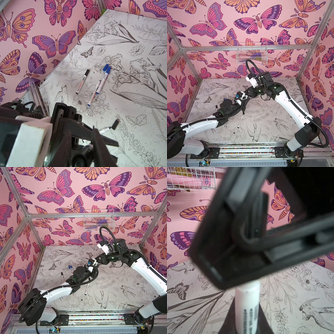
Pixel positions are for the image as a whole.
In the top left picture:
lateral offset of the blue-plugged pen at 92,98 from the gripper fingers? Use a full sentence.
The TCP must translate sideways to align with the blue-plugged pen at 92,98, by 56 millimeters right.
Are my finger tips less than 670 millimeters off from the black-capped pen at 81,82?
Yes
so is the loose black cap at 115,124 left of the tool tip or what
No
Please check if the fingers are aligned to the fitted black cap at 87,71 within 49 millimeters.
No
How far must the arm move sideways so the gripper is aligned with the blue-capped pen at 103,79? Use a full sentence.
To be in line with the blue-capped pen at 103,79, the fingertips should slide 112 millimeters right.
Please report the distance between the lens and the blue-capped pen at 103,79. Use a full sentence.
The camera is separated from the blue-capped pen at 103,79 by 440 millimeters.
